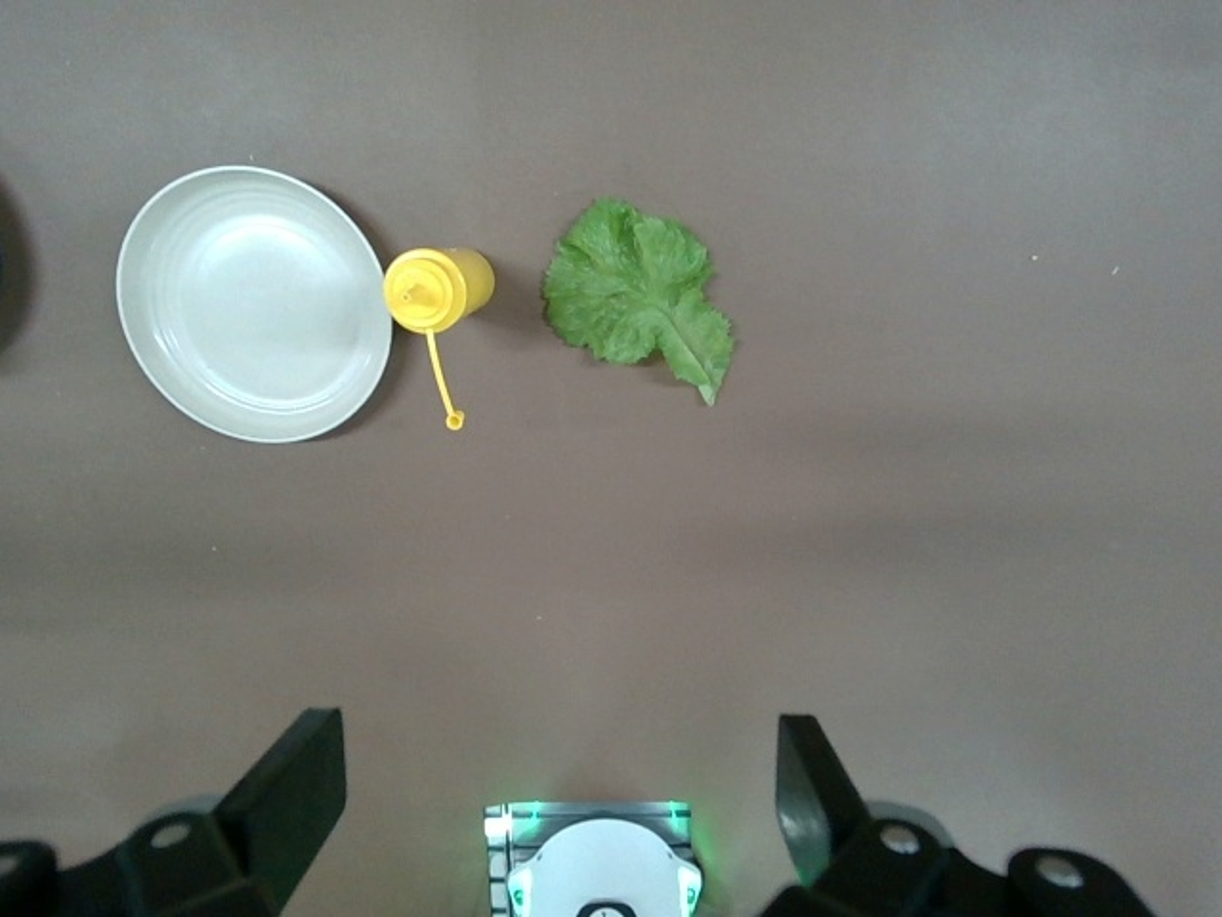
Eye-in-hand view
[request] Find the true width of the leaf at 631,272. I need it in centimetres. Format: JSON
[reply] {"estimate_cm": 14.0}
[request] From the camera, how far is the leaf at 631,272 (centimetres)? Format: JSON
[reply] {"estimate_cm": 54.3}
